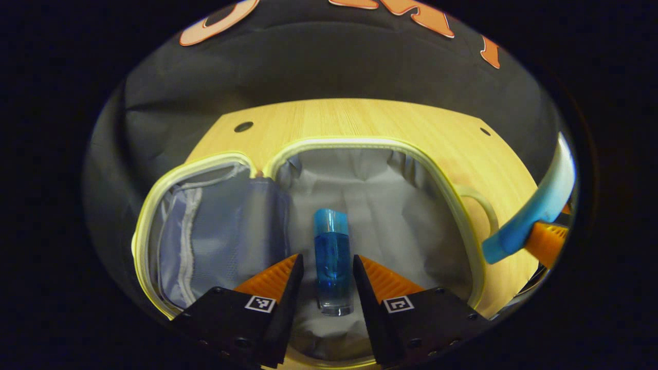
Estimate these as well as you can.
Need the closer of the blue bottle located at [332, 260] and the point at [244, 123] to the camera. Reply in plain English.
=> Measured from the camera, the closer of the blue bottle located at [332, 260] and the point at [244, 123] is the blue bottle located at [332, 260].
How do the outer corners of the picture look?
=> Completely dark, outside a rounded view
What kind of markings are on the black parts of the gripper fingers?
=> Black-and-white square markers
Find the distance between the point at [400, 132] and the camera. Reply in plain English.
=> The camera sees the point at [400, 132] at a depth of 35.9 cm.
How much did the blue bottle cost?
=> The photo can't tell me that
